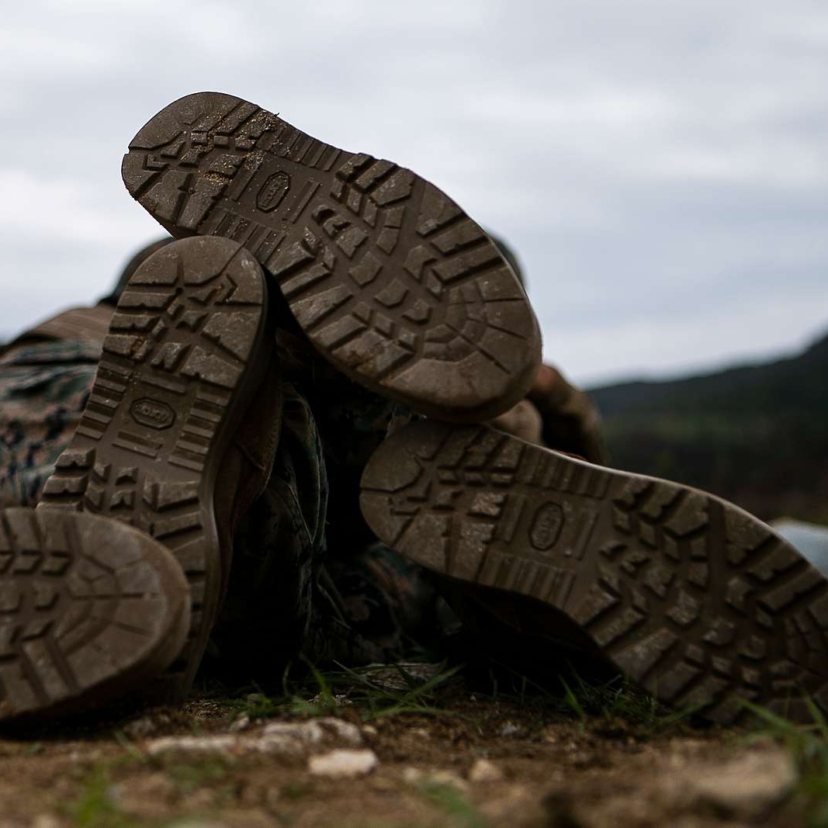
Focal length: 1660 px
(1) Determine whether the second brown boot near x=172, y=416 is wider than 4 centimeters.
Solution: yes
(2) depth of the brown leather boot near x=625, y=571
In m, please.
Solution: About 0.940 meters.
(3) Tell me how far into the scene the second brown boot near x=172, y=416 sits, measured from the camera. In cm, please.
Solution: Roughly 100.9 centimeters from the viewpoint.
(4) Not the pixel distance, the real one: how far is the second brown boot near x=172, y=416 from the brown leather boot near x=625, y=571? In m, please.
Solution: I get 0.284 meters.
